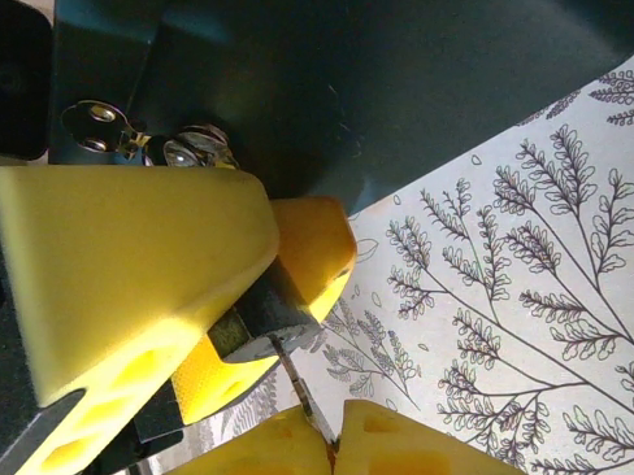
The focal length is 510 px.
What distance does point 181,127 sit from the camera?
0.348 feet

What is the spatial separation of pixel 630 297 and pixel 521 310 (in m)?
0.028

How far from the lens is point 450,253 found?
0.153 m

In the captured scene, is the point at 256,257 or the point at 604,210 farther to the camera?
the point at 604,210

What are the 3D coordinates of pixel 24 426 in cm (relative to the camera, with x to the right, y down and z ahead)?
(-3.9, 2.5, 6.8)

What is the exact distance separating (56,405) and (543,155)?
0.116m

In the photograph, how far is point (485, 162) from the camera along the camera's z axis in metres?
0.142

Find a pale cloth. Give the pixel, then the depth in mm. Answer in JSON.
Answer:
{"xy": [582, 301], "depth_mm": 114}

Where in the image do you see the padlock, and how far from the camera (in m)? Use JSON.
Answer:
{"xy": [253, 323], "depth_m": 0.085}

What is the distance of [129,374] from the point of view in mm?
76

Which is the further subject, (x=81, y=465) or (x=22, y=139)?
(x=22, y=139)

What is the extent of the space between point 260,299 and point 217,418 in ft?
0.902

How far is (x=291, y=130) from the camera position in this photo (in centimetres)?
10.1

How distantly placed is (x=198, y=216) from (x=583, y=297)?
0.089m

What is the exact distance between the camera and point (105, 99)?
10.0cm

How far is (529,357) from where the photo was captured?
0.126m

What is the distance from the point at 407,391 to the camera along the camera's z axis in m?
0.167

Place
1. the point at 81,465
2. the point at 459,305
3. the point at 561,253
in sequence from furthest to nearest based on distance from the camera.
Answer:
the point at 459,305 > the point at 561,253 > the point at 81,465

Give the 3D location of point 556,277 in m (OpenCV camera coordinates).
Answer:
(0.058, 0.010, 0.121)
